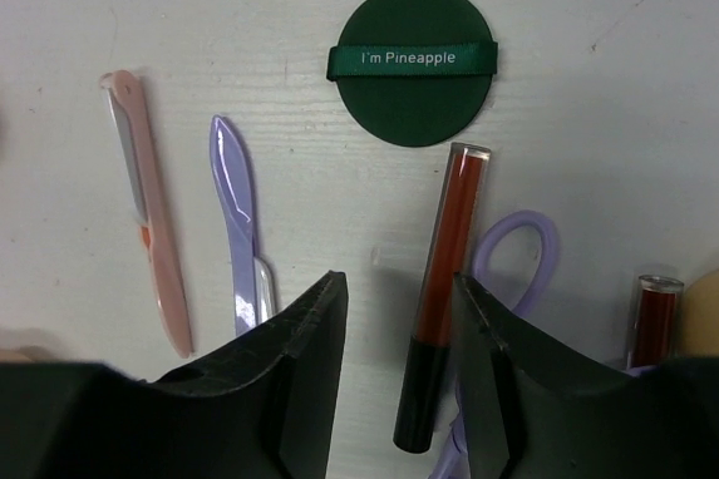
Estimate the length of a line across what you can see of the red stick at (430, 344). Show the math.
Real size ≈ 10.6 cm
Opposite edges: (408, 452), (471, 146)
Size in pixels = √((471 − 408)² + (452 − 146)²) = 312 px
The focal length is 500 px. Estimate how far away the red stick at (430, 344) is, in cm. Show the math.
Distance = focal length × real size / size in pixels = 500 × 10.6 / 312 = 17.0 cm
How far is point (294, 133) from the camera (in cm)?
17.2
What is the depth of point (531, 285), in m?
0.16
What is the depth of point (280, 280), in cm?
17.8
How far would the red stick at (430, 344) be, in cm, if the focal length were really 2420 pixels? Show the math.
Distance = focal length × real size / size in pixels = 2420 × 10.6 / 312 = 82.2 cm
